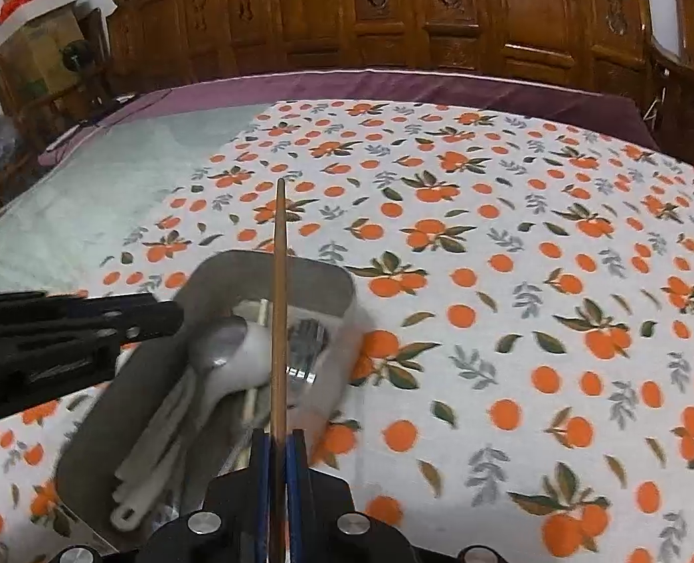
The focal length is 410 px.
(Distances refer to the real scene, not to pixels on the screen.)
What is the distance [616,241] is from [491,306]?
0.171 meters

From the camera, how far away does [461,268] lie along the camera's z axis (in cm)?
32.6

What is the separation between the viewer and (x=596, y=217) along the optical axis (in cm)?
35.9

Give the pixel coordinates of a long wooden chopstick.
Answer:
(277,306)

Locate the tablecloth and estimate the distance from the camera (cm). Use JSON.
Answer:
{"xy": [578, 360], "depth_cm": 25.1}

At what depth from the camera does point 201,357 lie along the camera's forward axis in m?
0.258

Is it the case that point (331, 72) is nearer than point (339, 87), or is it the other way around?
point (339, 87)

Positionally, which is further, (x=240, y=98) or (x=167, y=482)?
(x=240, y=98)

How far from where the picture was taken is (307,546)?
0.069 meters

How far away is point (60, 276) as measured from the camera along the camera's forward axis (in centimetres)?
42.1

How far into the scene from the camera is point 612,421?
215mm

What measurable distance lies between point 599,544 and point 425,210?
313mm

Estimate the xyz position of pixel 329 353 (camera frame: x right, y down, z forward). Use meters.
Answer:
(-0.009, 0.038, 0.218)

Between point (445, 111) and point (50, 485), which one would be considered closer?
point (50, 485)

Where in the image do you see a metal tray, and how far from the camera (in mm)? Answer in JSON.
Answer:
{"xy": [333, 286], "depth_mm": 274}

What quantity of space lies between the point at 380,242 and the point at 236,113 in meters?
0.476

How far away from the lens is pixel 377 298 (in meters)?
0.313

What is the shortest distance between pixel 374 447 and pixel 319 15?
52.88 inches

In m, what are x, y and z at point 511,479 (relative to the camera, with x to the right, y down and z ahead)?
(0.099, 0.107, 0.202)

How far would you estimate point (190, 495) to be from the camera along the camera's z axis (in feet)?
0.684
